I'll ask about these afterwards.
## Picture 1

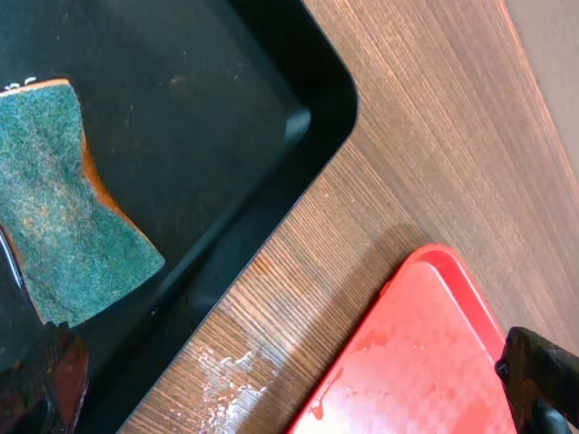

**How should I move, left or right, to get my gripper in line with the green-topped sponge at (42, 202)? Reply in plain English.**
That's left.

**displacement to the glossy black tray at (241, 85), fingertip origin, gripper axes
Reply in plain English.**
Roughly 1.1in to the left, 1.1in up and 6.5in forward.

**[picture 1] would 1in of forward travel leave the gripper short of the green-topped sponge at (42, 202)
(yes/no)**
yes

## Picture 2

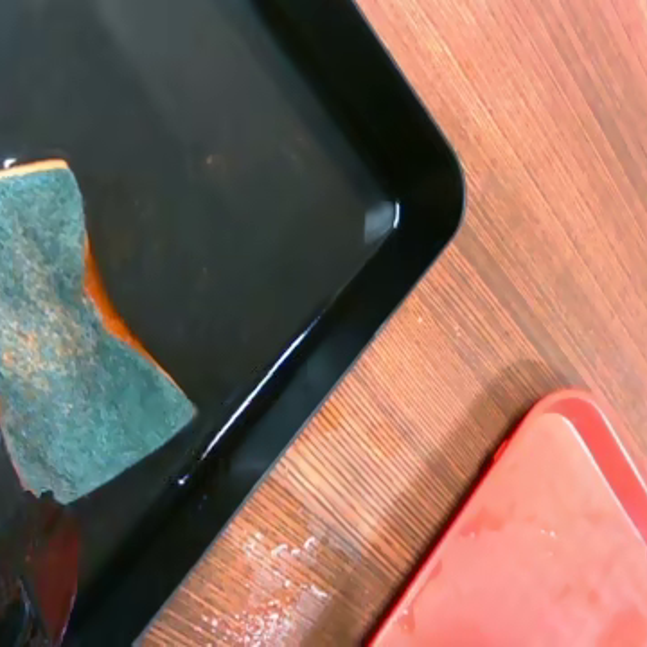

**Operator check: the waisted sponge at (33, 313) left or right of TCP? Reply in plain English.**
Left, I think.

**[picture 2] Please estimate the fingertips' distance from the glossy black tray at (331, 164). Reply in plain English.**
About 6.9in.

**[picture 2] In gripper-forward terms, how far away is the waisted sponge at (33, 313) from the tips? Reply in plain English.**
The waisted sponge at (33, 313): 2.8in.

